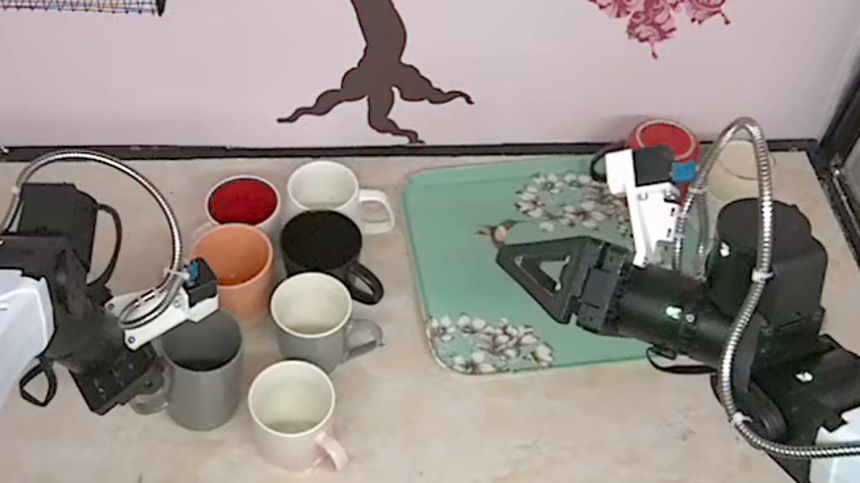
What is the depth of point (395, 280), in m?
1.100
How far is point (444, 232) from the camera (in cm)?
115.3
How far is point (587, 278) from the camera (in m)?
0.683
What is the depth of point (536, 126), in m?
1.252
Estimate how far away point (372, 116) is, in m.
1.245
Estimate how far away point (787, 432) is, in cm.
59.8
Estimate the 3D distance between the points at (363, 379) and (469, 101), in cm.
41.5
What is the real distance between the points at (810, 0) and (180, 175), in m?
0.800
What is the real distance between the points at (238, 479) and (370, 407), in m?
0.158
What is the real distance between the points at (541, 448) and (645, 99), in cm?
50.9
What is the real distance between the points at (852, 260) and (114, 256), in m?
0.863
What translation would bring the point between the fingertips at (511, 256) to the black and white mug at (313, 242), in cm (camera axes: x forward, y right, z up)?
25.0, -16.8, 1.1
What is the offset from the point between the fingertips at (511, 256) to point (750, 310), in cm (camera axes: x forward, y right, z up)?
-16.2, 12.4, -3.1
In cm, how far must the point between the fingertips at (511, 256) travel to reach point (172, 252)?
27.9
